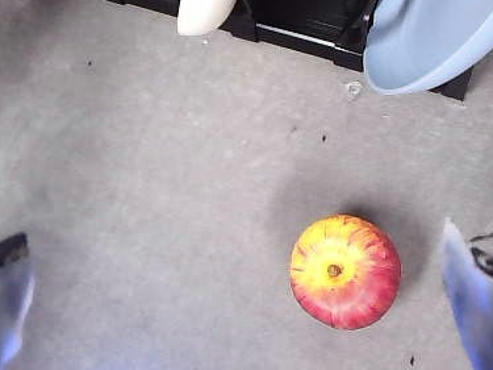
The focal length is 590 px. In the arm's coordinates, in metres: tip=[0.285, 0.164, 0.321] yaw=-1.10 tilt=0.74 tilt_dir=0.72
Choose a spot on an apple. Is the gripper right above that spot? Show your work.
Apple: pixel (345, 270)
Going straight down, the gripper lands at: (334, 315)
Error right in the image ≈ 0.012 m
Error up in the image ≈ 0.023 m
Image right, in the arm's axes = (cos(yaw), sin(yaw)) = (cos(-1.10), sin(-1.10)) = (0.454, -0.891)
Image up, in the arm's axes = (-sin(yaw), cos(yaw)) = (0.891, 0.454)
Move = error right × image right + error up × image up = 0.012 × (0.454, -0.891) + 0.023 × (0.891, 0.454) = (0.026, 0.000) m
Target = tip + move = (0.285, 0.164) + (0.026, 0.000) = (0.311, 0.164) m
Distance to move = √(0.026² + 0.000²) = 0.026 m
Lined up (within 0.02 m)? 0.026 ≥ 0.02, so no
